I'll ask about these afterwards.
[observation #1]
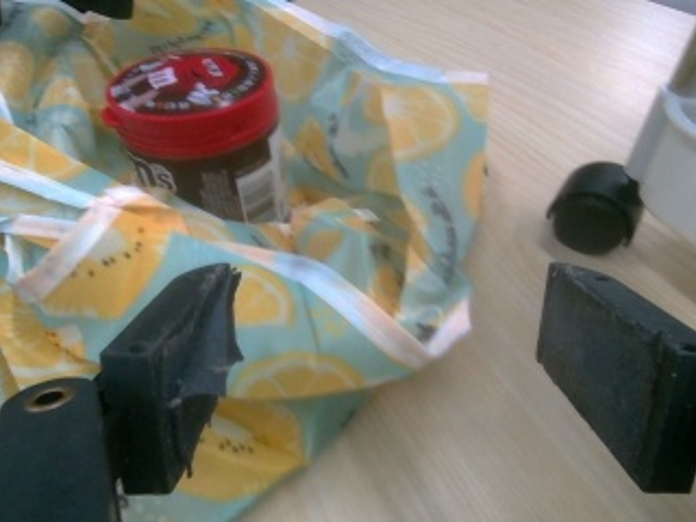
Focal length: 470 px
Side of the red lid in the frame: left.
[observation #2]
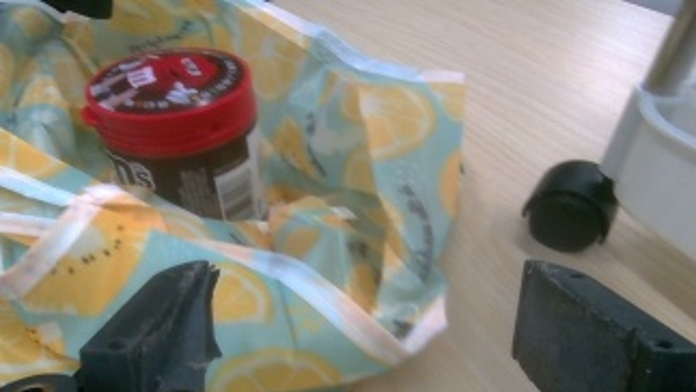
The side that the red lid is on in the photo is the left.
